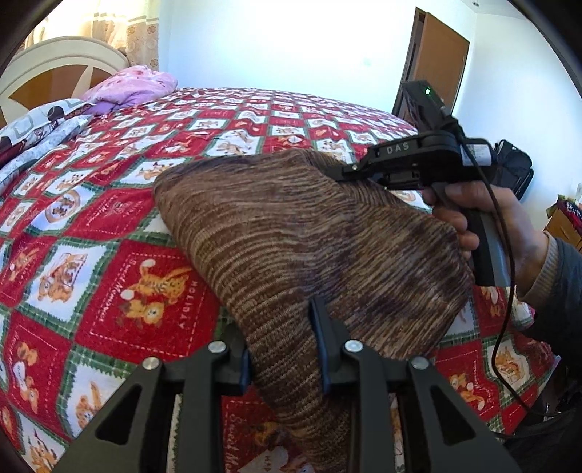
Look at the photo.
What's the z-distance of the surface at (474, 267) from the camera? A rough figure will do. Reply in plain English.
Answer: The surface at (474, 267) sits about 147 mm away.
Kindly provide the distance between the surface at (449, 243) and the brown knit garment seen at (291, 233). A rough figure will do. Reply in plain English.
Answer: Estimated: 133 mm.
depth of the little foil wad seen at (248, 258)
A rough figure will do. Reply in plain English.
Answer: This photo doesn't show any little foil wad.
